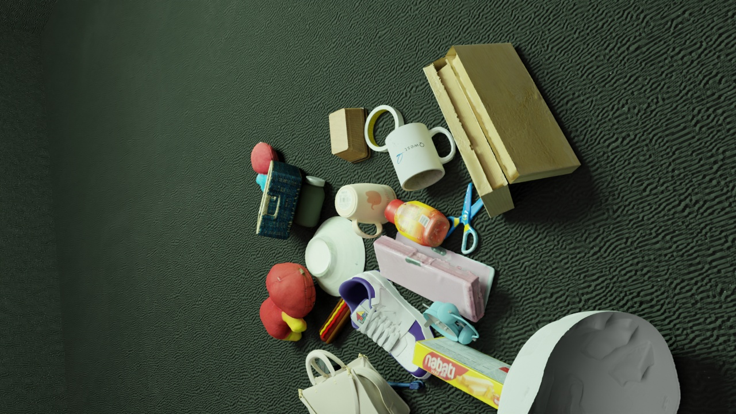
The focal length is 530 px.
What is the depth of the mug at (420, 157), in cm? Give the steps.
Endpoints: (386, 148), (456, 148)
Physical span ≈ 12.9 cm
Span in the image = 456 − 386 = 70 px
Distance = focal length × physical span / span in the image = 530 × 12.9 / 70 = 97.7 cm
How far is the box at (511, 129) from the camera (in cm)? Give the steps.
Endpoints: (453, 45), (529, 181)
Physical span ≈ 25.0 cm
Span in the image = √((529 − 453)² + (181 − 45)²) = 156 px
Distance = focal length × physical span / span in the image = 530 × 25.0 / 156 = 84.9 cm
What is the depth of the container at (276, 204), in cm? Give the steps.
Endpoints: (288, 163), (270, 237)
Physical span ≈ 17.2 cm
Span in the image = √((288 − 270)² + (237 − 163)²) = 76 px
Distance = focal length × physical span / span in the image = 530 × 17.2 / 76 = 119.9 cm
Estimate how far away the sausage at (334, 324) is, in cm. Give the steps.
Endpoints: (346, 303), (322, 341)
Physical span ≈ 9.6 cm
Span in the image = √((346 − 322)² + (341 − 303)²) = 45 px
Distance = focal length × physical span / span in the image = 530 × 9.6 / 45 = 113.1 cm
